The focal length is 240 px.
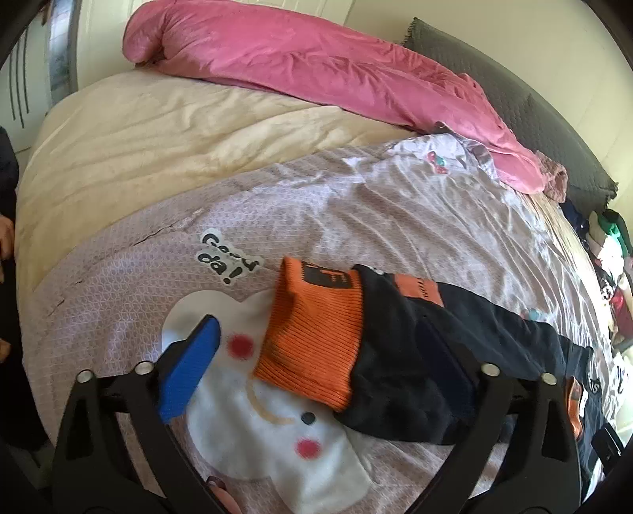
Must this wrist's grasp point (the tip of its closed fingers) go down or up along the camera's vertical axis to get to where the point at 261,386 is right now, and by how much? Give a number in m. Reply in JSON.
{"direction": "down", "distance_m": 0.034}

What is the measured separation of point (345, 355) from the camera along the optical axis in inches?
4.55

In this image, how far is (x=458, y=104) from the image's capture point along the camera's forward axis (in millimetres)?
496

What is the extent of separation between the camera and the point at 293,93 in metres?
0.413

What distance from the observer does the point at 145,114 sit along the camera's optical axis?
0.249m

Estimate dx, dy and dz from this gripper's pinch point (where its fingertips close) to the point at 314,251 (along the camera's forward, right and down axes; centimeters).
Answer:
(4.7, -0.1, -3.5)

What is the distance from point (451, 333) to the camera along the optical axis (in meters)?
0.145

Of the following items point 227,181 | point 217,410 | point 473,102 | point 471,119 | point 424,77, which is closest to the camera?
point 217,410

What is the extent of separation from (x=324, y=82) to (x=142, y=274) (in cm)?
49.8

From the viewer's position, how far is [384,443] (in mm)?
98

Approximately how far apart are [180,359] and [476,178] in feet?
1.855

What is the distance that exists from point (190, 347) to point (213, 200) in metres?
0.128

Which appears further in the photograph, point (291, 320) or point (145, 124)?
point (145, 124)

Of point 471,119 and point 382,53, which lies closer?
point 471,119

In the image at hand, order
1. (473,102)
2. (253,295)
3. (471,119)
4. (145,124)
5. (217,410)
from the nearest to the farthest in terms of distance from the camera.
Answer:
1. (217,410)
2. (253,295)
3. (145,124)
4. (471,119)
5. (473,102)

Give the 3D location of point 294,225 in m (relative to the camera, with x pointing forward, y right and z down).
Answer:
(0.189, -0.016, -0.020)

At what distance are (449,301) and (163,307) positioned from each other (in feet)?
0.656

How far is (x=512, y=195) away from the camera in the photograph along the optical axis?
42.9cm

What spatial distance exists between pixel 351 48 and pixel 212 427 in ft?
2.961

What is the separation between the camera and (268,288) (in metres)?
0.148

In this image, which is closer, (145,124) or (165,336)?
(165,336)

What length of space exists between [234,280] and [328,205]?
4.38 inches

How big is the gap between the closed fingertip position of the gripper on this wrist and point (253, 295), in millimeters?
40

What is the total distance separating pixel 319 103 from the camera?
1.414ft

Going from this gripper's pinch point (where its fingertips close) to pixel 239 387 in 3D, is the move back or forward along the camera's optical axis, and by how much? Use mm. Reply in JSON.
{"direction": "back", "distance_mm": 26}

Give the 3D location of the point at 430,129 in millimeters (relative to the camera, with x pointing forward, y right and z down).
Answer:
(487, 275, -294)

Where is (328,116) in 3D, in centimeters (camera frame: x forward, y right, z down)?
(38.0, 2.3, -23.6)
